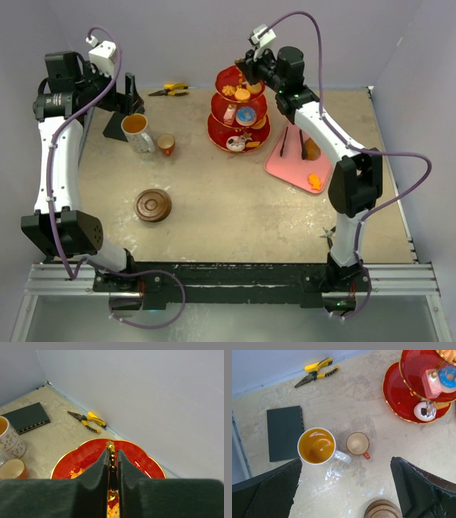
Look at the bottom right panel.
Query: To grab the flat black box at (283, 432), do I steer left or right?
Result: The answer is left.
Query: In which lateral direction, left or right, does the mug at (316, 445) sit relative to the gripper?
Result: Left, no doubt.
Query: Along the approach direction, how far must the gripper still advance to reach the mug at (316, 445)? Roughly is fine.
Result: The mug at (316, 445): 7 inches.
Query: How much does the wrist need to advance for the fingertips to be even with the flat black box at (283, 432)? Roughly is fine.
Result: 9 inches.
